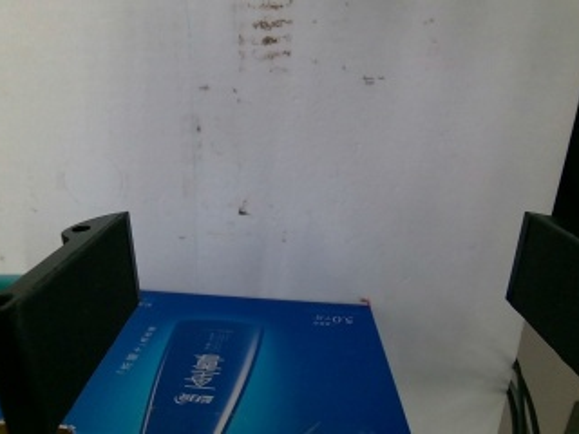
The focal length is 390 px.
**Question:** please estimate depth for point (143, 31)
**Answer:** 12 inches.

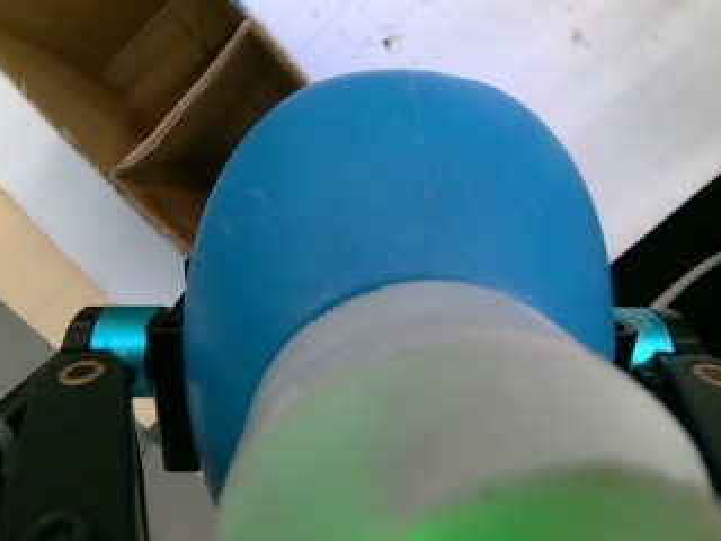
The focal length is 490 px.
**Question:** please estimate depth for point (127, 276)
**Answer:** 16 inches.

